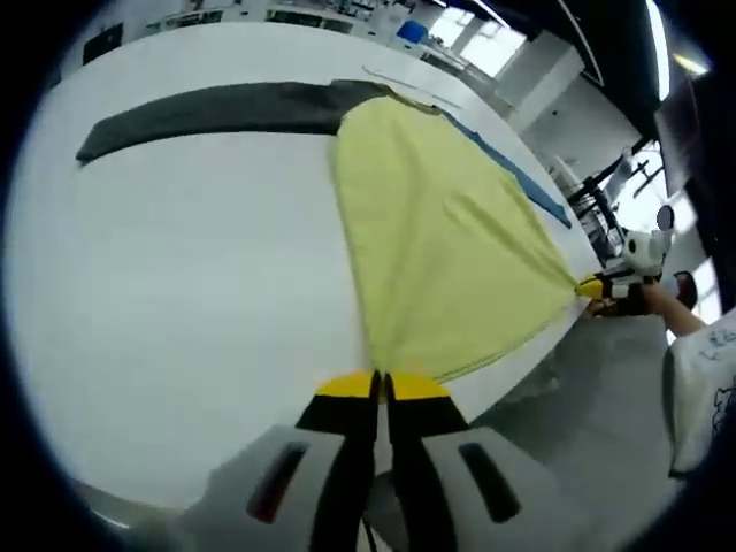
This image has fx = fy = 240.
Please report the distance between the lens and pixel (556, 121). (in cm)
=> 317.8 centimeters
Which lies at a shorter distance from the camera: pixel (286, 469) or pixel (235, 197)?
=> pixel (286, 469)
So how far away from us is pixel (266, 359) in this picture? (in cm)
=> 11.1 centimeters
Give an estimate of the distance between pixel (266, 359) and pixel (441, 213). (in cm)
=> 19.4 centimeters
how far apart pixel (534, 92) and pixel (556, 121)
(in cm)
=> 104.8 centimeters
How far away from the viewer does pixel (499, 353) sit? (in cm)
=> 18.1 centimeters
